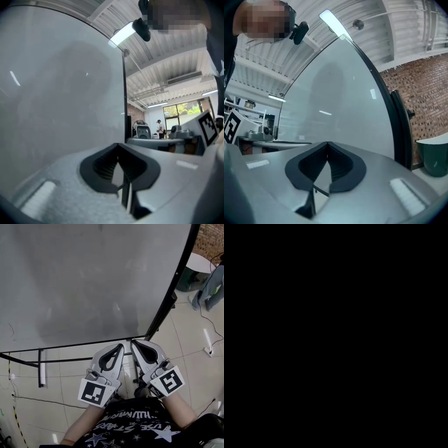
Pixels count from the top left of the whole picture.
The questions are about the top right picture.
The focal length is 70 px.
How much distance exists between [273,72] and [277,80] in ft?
1.133

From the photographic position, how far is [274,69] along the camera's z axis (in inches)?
44.62

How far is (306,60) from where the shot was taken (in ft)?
3.665

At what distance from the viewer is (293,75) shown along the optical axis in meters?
1.510

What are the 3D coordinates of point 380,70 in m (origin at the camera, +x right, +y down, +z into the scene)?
(1.075, -0.967, 1.276)

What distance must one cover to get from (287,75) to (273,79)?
20.43 inches

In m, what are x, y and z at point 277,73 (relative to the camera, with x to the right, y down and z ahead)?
(-1.579, -1.052, 1.257)

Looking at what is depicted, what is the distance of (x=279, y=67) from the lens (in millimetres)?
1155

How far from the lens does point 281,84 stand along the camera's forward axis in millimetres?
1632

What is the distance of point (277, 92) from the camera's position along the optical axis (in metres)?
1.900

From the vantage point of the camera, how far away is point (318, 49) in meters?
0.932

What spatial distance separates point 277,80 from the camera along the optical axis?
4.776ft

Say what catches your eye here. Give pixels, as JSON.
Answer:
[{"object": "whiteboard", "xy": [334, 105]}]
